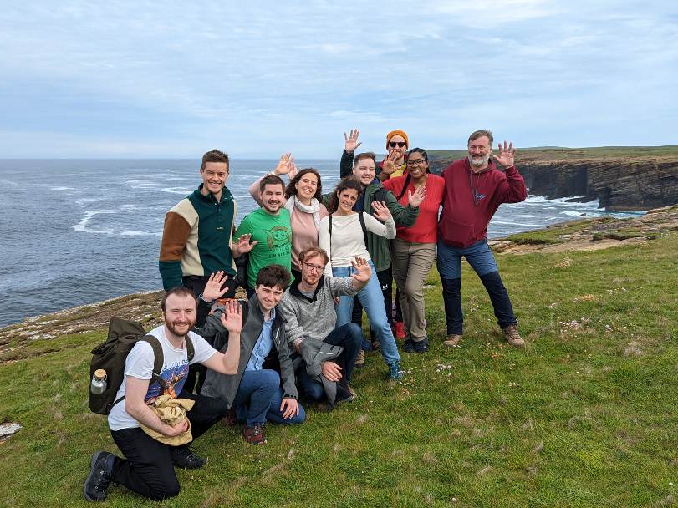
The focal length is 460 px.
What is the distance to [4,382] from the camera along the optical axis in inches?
616

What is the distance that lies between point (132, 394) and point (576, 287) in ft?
50.3

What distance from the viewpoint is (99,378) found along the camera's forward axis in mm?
6466

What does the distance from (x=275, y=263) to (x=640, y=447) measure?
647 centimetres

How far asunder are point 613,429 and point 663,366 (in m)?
2.71

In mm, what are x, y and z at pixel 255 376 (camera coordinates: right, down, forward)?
(-1452, 2120, 7925)

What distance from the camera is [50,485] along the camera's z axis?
25.3 ft

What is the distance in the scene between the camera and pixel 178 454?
24.4 feet

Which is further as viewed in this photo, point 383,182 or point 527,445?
point 383,182

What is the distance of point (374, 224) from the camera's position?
31.8 feet

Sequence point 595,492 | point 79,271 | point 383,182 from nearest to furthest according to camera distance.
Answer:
point 595,492 → point 383,182 → point 79,271

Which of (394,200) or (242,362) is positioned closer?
(242,362)

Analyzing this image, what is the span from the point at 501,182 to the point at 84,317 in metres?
30.6

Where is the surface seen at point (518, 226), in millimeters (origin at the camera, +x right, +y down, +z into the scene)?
(31347, -4907, 80039)

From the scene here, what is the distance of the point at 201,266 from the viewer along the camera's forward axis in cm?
895

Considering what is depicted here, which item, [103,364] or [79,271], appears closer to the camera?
[103,364]

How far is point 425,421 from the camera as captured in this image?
26.8 ft

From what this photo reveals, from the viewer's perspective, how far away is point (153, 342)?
21.4ft

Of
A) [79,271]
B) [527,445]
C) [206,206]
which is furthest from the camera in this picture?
[79,271]

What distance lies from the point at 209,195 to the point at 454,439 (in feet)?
20.3

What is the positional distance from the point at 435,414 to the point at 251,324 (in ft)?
12.2

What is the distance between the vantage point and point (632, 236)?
3189 centimetres

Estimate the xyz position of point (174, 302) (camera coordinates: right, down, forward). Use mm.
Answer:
(-2329, 689, 6457)
